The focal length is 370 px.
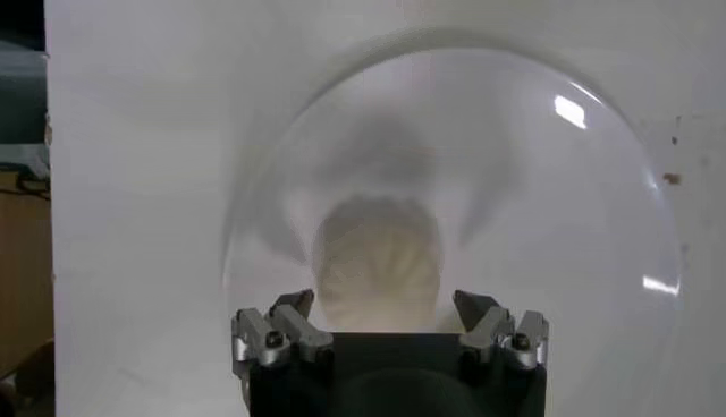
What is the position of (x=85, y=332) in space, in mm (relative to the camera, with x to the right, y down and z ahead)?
(-183, 80, 240)

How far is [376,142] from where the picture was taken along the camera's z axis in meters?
0.25

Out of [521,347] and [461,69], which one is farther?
[461,69]

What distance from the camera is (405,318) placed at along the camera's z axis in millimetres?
262

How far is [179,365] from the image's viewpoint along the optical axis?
24.7 cm

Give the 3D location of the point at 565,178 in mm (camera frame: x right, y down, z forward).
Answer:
(144, -23, 268)

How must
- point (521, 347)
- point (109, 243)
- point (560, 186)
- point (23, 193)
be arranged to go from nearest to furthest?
point (521, 347)
point (109, 243)
point (560, 186)
point (23, 193)

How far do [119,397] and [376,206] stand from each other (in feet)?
0.69

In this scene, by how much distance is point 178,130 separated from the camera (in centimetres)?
24.2

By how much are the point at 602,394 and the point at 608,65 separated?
0.832 ft

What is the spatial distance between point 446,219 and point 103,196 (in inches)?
8.98

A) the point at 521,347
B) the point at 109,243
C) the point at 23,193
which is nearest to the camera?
the point at 521,347

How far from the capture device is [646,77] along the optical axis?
0.28 meters

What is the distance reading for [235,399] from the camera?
0.25 meters

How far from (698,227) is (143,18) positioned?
0.43 metres

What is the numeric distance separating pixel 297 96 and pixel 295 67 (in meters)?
0.02

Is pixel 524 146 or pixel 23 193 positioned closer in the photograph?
pixel 524 146

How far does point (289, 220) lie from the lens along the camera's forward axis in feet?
0.80

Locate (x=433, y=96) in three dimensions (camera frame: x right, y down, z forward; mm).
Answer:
(45, -76, 250)

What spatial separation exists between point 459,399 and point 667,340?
27.0 centimetres

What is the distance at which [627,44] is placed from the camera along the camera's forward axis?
0.28 meters

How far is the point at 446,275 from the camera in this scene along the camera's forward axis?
0.872 ft

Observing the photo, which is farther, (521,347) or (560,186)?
(560,186)
